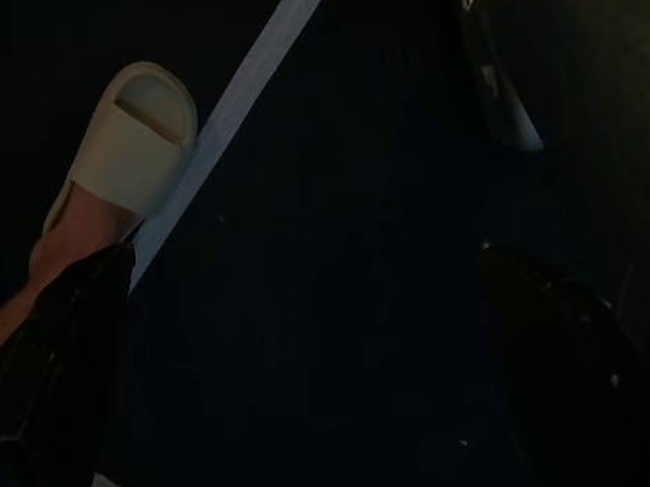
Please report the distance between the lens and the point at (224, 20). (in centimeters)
54.0 cm

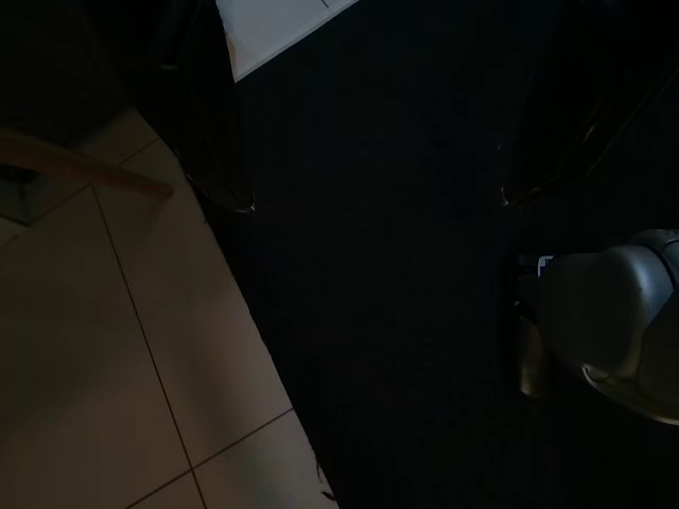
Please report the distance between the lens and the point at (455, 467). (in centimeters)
57.6 cm

